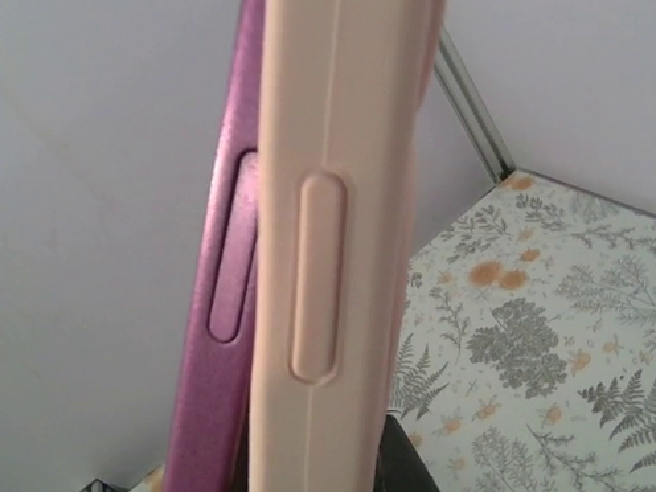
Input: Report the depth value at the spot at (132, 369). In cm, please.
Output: about 75.5 cm
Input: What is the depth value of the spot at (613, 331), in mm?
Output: about 508 mm
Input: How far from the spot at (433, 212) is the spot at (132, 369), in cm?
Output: about 46.6 cm
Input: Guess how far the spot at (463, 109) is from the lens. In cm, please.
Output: about 76.9 cm
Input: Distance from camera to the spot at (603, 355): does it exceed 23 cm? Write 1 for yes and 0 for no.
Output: 1
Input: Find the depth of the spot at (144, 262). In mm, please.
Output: about 709 mm
